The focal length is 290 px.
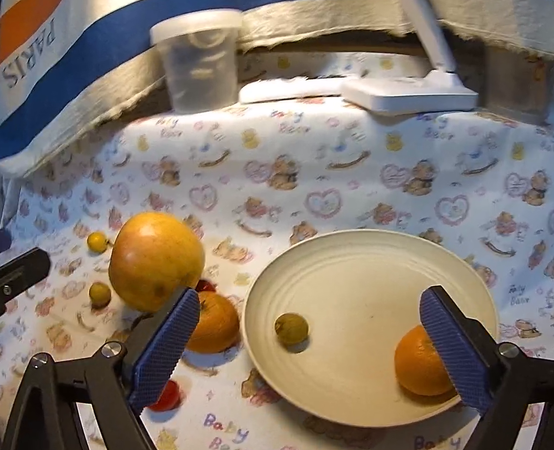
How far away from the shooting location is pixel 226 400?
173 millimetres

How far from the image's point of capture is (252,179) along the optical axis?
0.293 m

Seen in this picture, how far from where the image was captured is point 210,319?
7.71 inches

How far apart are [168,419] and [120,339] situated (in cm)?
9.3

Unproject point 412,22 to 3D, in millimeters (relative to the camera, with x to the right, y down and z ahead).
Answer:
(127, -198, 213)

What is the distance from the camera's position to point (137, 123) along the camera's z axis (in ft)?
0.978

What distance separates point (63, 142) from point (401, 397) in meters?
0.428

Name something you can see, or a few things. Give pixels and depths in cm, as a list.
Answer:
- small greenish fruit (292, 328): 19.8 cm
- cream plate (371, 261): 26.4 cm

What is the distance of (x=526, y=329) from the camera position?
0.194 metres

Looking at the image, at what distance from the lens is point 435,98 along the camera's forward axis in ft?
0.692

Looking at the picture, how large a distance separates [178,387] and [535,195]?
0.361 metres

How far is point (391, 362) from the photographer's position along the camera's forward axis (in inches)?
7.02

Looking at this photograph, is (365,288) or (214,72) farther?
(214,72)

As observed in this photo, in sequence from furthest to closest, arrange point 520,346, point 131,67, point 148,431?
point 131,67 > point 520,346 > point 148,431

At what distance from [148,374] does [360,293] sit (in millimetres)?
200

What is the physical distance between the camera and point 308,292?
248mm

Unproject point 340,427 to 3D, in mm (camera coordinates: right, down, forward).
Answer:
(35, 127, 148)

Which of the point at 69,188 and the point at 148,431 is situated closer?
the point at 148,431
